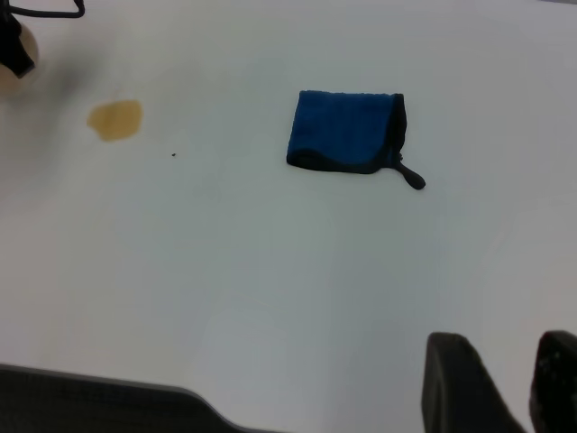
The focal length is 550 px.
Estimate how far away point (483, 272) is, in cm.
52.4
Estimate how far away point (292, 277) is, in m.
0.521
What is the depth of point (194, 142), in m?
0.607
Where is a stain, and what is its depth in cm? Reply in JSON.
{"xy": [114, 118], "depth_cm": 62.4}
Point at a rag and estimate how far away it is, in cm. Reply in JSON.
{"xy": [348, 132], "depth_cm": 60.6}
